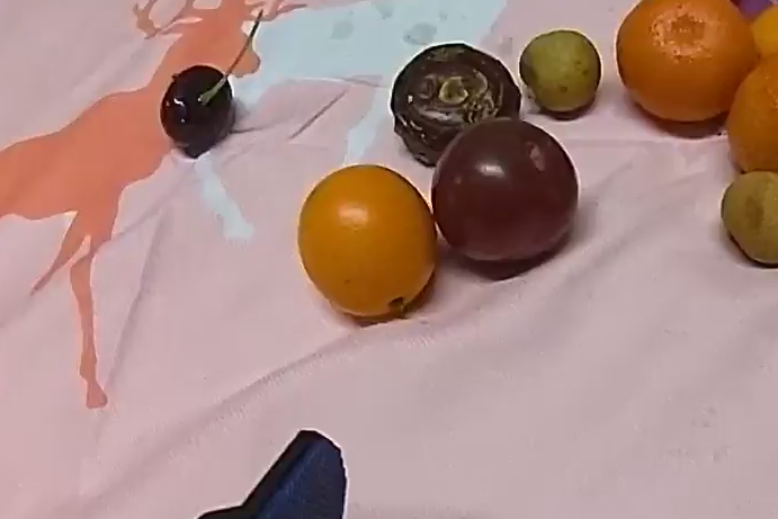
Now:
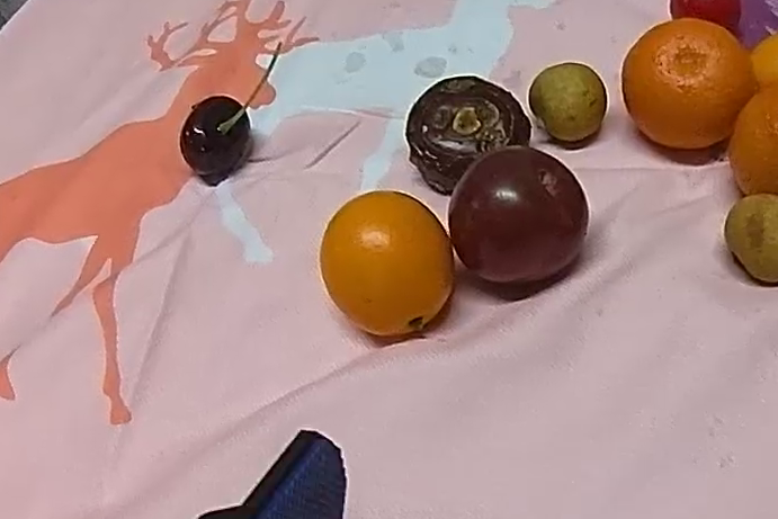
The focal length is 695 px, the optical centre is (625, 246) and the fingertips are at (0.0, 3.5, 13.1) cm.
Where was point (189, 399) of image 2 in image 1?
[167, 382]
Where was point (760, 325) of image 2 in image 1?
[758, 310]
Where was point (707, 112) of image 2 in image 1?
[705, 83]
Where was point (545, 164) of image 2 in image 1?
[533, 138]
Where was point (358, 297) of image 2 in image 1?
[337, 276]
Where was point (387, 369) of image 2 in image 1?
[368, 352]
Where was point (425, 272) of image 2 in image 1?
[406, 250]
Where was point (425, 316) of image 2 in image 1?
[406, 296]
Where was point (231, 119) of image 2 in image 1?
[212, 90]
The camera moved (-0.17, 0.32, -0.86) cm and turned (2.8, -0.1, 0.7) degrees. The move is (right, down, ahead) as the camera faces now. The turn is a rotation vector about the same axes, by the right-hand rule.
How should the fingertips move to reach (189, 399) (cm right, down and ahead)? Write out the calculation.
Same point in image 1: (167, 382)
Lens distortion: noticeable, but triangulation still works here
Without the rotation = (167, 382) rotated by (-2.8, 0.1, -0.7) degrees = (166, 423)
Shift in y = 423 − 399 = 24 px
Pixels from centre = 423 − 246 = 177 px
Depth = (focal length × move down − pixels from centre × move ahead) ÷ shift = (695 × 0.32 − 177 × (-0.86)) ÷ 24 = (222.4 − (-152.22)) ÷ 24 = 374.62 ÷ 24 = 15.6 cm
Right of the camera ≈ -11.7 cm
Down from the camera ≈ 4.1 cm
From the fingertips = (right, down, depth) − fingertips = (-11.7, 4.1, 15.6) − (0.0, 3.5, 13.1) = (-11.7, 0.6, 2.5) cm
Would the fingertips close on that exact spot? no
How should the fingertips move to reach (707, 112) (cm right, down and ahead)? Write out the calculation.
Same point in image 1: (705, 83)
Lens distortion: small
Without the rotation = (705, 83) rotated by (-2.8, 0.1, -0.7) degrees = (704, 117)
Shift in y = 117 − 112 = 5 px, too small to triangulate
Estimated depth ≈ 22.2 cm
Right of the camera = (x − centre x) × depth ÷ focal length = (707 − 625) × 22.2 ÷ 695 = 2.6 cm
Down from the camera = (y − centre y) × depth ÷ focal length = (112 − 246) × 22.2 ÷ 695 = -4.3 cm
From the fingertips = (right, down, depth) − fingertips = (2.6, -4.3, 22.2) − (0.0, 3.5, 13.1) = (2.6, -7.8, 9.1) cm
Would the fingertips close on that exact spot? no
